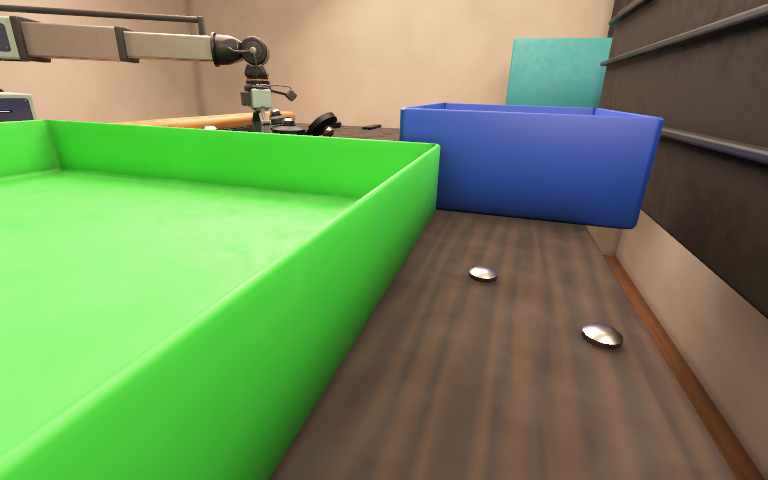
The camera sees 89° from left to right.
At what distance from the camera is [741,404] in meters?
1.16

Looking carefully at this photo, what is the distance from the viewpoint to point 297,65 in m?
2.63

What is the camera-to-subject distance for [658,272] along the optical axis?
1829 millimetres

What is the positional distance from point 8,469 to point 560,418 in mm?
205

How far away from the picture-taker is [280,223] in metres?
0.45

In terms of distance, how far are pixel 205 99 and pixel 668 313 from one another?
3.11 meters

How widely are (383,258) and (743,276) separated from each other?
1.556ft

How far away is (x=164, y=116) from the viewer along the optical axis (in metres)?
2.64

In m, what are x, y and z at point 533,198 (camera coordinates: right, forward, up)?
(0.186, 0.492, 0.052)

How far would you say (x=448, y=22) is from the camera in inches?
90.46

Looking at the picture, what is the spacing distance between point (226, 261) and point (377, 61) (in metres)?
2.42

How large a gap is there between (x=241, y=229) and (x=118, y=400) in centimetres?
35.8

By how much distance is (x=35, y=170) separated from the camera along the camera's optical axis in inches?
25.46

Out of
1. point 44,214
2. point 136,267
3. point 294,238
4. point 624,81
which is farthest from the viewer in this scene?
point 624,81

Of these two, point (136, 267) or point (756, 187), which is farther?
point (756, 187)

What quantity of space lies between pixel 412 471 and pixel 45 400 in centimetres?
17.7

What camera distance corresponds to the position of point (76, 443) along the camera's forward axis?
0.08 m

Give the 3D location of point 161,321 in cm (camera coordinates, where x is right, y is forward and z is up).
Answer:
(-14.4, 25.6, -5.3)

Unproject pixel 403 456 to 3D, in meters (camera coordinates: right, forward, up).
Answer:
(0.009, 0.173, -0.095)

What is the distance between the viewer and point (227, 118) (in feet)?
4.62

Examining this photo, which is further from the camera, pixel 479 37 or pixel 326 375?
pixel 479 37

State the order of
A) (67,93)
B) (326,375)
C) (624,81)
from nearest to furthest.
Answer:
(326,375) < (624,81) < (67,93)
